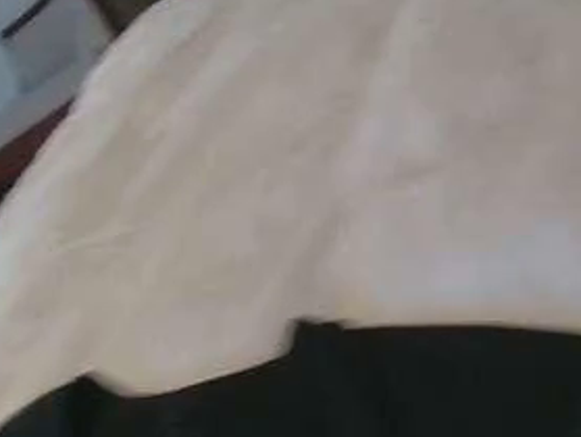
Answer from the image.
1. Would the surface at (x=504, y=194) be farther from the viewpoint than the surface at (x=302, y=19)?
no
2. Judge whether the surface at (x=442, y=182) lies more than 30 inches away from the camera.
no
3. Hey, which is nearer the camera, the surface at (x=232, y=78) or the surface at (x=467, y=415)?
surface at (x=467, y=415)
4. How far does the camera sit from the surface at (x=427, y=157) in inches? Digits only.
17.1
